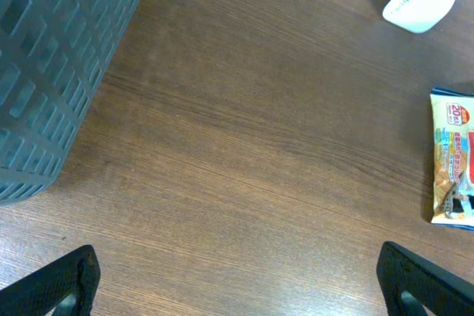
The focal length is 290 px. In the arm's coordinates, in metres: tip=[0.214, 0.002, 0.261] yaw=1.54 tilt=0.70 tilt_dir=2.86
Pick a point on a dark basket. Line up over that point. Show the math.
Dark basket: pixel (38, 44)
Spot straight below the gripper: (193, 231)
Gap right in the image ≈ -0.117 m
Gap up in the image ≈ 0.124 m
Image right, in the arm's axes = (cos(yaw), sin(yaw)) = (cos(1.54), sin(1.54)) = (0.031, 1.000)
Image up, in the arm's axes = (-sin(yaw), cos(yaw)) = (-1.000, 0.031)
Move = gap right · image right + gap up · image up = -0.117 · (0.031, 1.000) + 0.124 · (-1.000, 0.031) = (-0.128, -0.113) m
New position = tip + move = (0.214, 0.002) + (-0.128, -0.113) = (0.086, -0.111) m
Distance to move = √((-0.128)² + (-0.113)²) = 0.171 m
Already lined up (within 0.02 m)? 0.171 ≥ 0.02, so no
